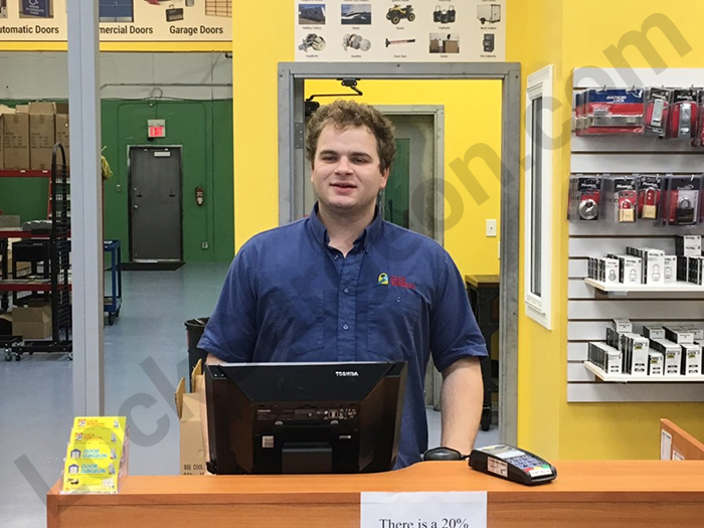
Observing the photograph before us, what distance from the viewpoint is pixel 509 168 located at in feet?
16.6

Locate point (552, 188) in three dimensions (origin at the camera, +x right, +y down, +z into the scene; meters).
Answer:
(1.02, -0.38, 4.51)

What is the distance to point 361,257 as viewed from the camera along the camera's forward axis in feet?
8.16

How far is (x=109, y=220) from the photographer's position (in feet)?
55.0

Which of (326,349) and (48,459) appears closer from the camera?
(326,349)

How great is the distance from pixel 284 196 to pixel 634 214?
185 cm

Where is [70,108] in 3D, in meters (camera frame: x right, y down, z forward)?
(-0.91, -0.51, 2.89)

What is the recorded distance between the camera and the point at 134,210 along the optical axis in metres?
16.8

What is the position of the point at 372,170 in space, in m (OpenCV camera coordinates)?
(0.05, -0.25, 2.37)

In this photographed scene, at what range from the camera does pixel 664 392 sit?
4500 mm

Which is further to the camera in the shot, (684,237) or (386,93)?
(386,93)

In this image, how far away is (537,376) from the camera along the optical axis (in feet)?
16.0

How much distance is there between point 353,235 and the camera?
252 cm

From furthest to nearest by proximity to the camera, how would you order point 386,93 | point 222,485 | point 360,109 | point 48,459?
1. point 386,93
2. point 48,459
3. point 360,109
4. point 222,485

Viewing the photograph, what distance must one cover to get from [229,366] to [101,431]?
0.30m

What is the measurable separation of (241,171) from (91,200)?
2.04 m

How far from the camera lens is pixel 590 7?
4.28m

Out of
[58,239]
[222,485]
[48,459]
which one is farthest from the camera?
[58,239]

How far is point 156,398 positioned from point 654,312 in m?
4.73

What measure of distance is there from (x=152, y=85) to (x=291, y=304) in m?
14.9

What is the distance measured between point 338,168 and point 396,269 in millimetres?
359

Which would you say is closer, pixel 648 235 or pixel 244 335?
pixel 244 335

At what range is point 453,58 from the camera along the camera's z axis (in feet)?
16.2
